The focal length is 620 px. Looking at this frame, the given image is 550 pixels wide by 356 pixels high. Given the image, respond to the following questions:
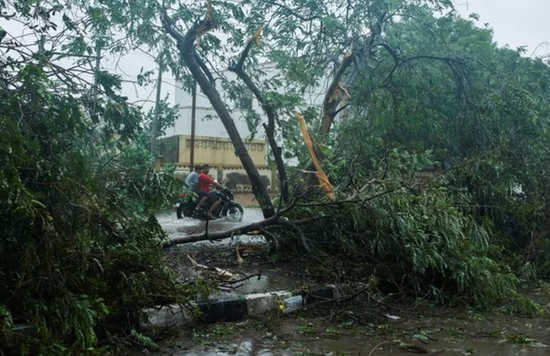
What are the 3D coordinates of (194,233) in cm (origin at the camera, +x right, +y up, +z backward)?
(-162, -111, -1246)

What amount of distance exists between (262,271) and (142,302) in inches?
129

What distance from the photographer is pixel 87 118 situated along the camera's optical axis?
19.2 feet

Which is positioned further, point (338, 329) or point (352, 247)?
point (352, 247)

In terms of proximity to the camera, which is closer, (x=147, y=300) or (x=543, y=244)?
(x=147, y=300)

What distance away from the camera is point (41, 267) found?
4.59m

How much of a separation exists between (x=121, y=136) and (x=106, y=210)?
1.36m

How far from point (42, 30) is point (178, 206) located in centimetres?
971

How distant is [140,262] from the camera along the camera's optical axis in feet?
18.1

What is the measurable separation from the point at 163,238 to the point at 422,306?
3048mm

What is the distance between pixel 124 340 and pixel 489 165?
21.6 ft

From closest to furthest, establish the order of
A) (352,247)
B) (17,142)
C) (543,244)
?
(17,142) → (352,247) → (543,244)

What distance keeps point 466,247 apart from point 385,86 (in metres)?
4.26

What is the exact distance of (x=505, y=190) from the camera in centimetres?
960

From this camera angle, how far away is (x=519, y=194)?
1003cm

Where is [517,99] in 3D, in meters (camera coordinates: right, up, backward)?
(3.87, 1.26, -10.08)

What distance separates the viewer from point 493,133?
10388 mm

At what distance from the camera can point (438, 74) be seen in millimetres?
11342

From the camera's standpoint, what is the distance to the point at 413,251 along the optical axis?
22.5ft

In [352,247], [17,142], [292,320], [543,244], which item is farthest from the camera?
[543,244]

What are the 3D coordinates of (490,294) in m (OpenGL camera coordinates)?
(2.40, -1.30, -7.04)

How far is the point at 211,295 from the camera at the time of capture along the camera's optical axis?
633 cm

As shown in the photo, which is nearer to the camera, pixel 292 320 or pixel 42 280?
pixel 42 280
